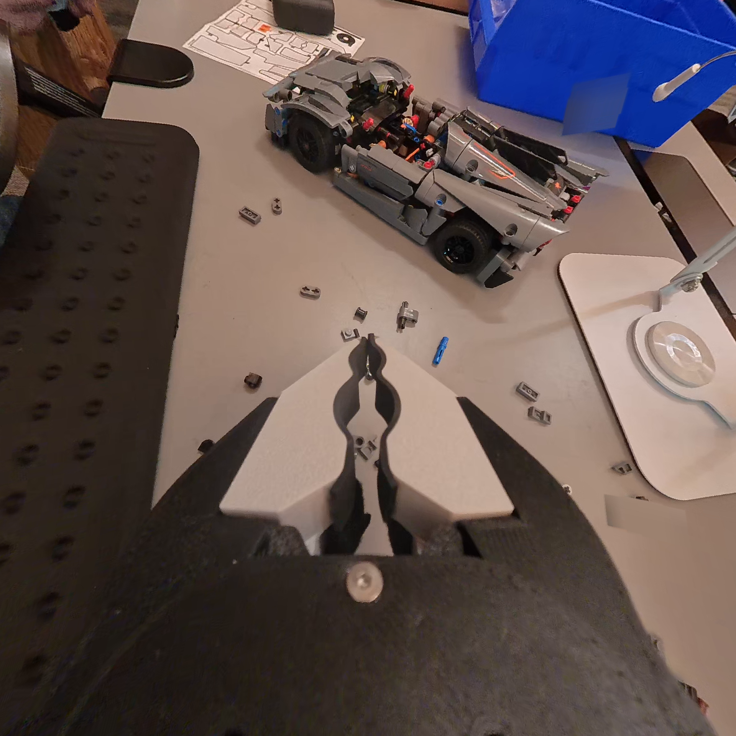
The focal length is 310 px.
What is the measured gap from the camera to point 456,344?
9.67 inches

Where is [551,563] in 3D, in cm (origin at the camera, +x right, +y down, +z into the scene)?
(3.3, 3.5, 5.6)

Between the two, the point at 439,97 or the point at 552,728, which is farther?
the point at 439,97

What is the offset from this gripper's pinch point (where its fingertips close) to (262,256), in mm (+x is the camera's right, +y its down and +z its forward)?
(-84, -73, 91)

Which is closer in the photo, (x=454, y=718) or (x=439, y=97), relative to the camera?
(x=454, y=718)

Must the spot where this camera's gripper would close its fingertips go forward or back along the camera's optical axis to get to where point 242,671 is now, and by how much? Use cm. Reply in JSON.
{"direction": "back", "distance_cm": 11.2}

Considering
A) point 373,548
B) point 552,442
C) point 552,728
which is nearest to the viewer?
point 552,728

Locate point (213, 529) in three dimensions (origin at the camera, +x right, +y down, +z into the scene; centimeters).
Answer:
(-3.0, 3.1, 6.0)

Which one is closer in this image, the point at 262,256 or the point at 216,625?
the point at 216,625

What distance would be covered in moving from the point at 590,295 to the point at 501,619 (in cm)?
32.4

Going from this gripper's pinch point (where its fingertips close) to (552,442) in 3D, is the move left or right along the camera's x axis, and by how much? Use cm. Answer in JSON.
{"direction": "right", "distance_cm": 13.6}

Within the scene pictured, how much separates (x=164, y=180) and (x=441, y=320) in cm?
23.5

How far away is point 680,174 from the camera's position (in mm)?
409

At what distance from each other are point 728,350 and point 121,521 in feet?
1.609

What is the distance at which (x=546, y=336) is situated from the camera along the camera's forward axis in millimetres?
265

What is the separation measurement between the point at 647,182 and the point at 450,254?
344 mm

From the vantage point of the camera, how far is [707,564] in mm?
213

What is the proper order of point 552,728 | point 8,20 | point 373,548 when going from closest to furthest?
point 552,728 < point 373,548 < point 8,20

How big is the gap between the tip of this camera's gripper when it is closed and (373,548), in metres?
0.124

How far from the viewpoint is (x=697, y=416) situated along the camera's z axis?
0.840 ft

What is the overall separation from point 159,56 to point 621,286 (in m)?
0.503

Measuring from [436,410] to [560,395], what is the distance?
0.204m

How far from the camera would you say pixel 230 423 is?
0.193 m

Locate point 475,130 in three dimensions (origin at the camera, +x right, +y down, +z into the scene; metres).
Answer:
(0.082, -0.182, 0.236)

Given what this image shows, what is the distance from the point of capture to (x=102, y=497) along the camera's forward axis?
5.94 inches

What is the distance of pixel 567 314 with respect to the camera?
279 mm

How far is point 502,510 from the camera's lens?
0.064m
